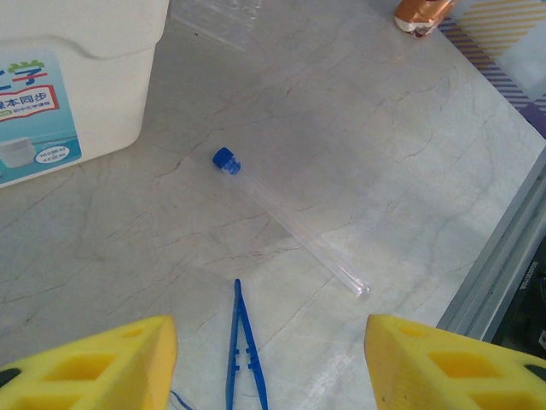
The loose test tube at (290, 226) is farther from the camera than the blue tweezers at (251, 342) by 2.0 inches.
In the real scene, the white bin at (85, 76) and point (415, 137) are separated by 12.9 inches, point to point.
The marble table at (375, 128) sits 13.8 inches from the camera.
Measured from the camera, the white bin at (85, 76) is 6.2 inches away.
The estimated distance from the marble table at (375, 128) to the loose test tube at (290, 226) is 6.2 inches.
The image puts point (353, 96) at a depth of 14.1 inches.
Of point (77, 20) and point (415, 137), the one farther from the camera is point (415, 137).
